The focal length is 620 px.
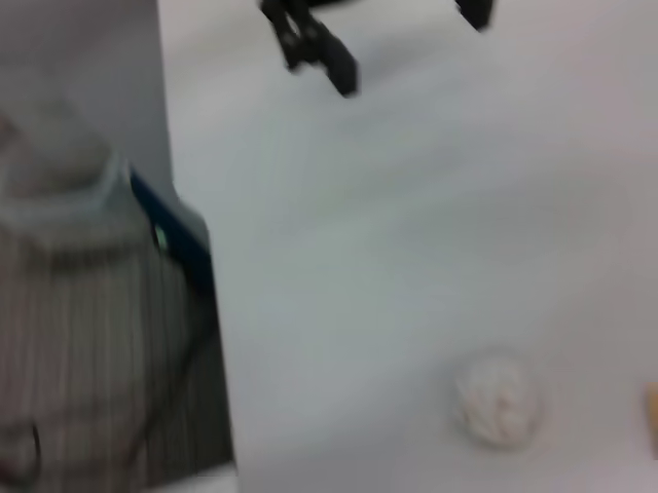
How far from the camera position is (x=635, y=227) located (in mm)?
362

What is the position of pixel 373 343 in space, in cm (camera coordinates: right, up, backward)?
(2.2, -5.7, -37.1)

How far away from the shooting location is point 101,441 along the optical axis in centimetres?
149.6

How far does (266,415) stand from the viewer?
0.366 m

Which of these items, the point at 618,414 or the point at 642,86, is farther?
the point at 642,86

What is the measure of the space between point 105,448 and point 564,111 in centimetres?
138.3

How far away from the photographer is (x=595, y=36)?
463 mm

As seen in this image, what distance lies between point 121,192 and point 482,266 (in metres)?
1.612

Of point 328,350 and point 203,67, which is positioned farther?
point 203,67

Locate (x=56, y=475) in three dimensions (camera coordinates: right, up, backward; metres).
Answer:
(-0.656, -0.534, -1.473)

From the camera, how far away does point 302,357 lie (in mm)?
380

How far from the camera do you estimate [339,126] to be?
49.1 cm

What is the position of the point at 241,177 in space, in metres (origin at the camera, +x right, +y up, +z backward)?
(-0.075, 0.056, -0.493)

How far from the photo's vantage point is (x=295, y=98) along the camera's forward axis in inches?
20.88

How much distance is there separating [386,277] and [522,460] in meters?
0.135

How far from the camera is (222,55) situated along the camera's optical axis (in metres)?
0.603

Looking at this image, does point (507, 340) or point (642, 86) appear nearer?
point (507, 340)

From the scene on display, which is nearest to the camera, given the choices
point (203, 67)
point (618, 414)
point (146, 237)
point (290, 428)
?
point (618, 414)

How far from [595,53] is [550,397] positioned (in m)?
0.265

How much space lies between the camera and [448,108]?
18.35 inches

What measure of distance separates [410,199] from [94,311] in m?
1.527

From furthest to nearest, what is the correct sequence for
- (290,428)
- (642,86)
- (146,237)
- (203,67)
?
(146,237) > (203,67) > (642,86) > (290,428)
